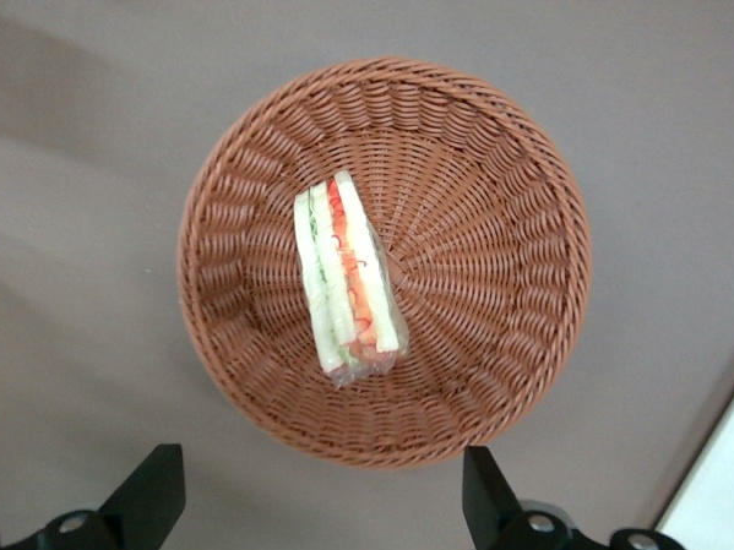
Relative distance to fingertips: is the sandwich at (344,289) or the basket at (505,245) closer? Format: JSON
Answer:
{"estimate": "sandwich"}
